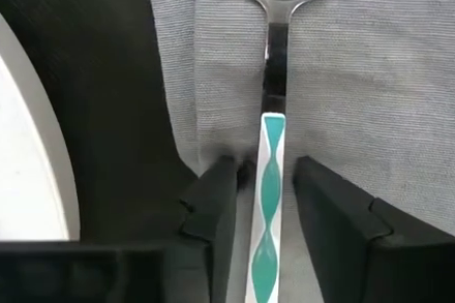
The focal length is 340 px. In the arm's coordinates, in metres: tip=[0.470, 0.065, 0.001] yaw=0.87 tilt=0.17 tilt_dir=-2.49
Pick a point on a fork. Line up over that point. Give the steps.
Fork: at (272, 55)
Spot straight below the gripper: (273, 174)
Gap right in the image: about -0.001 m
Gap up in the image: about 0.038 m
Image right, in the arm's axes = (cos(yaw), sin(yaw)) = (cos(0.87), sin(0.87)) = (0.645, 0.764)
Image up, in the arm's axes = (-sin(yaw), cos(yaw)) = (-0.764, 0.645)
Move = gap right * image right + gap up * image up = -0.001 * (0.645, 0.764) + 0.038 * (-0.764, 0.645) = (-0.030, 0.024) m
Target = tip + move = (0.470, 0.065) + (-0.030, 0.024) = (0.440, 0.089) m
Length of the move = sqrt((-0.030)^2 + 0.024^2) = 0.038 m
Lined up before the move (within 0.02 m)? 0.038 >= 0.02, so no
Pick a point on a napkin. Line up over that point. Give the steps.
Napkin: at (408, 87)
Spot straight below the gripper: (273, 174)
Gap right in the image: about 0.038 m
Gap up in the image: about 0.029 m
Image right, in the arm's axes = (cos(yaw), sin(yaw)) = (cos(0.87), sin(0.87)) = (0.645, 0.764)
Image up, in the arm's axes = (-sin(yaw), cos(yaw)) = (-0.764, 0.645)
Move = gap right * image right + gap up * image up = 0.038 * (0.645, 0.764) + 0.029 * (-0.764, 0.645) = (0.002, 0.048) m
Target = tip + move = (0.470, 0.065) + (0.002, 0.048) = (0.472, 0.113) m
Length of the move = sqrt(0.002^2 + 0.048^2) = 0.048 m
Lined up before the move (within 0.02 m)? 0.048 >= 0.02, so no
